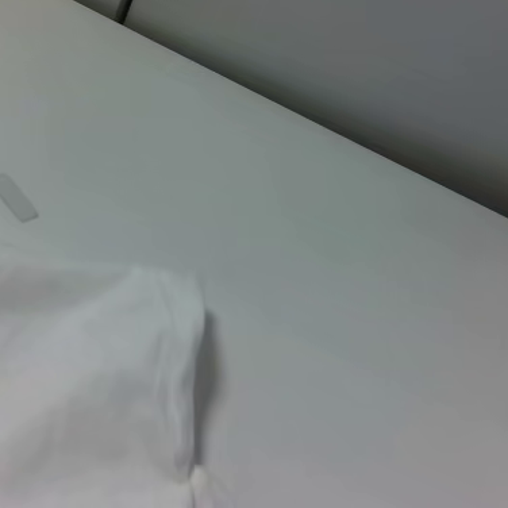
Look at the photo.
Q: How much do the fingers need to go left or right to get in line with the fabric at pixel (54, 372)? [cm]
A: left by 6.8 cm
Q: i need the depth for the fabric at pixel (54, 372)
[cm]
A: 38.0 cm
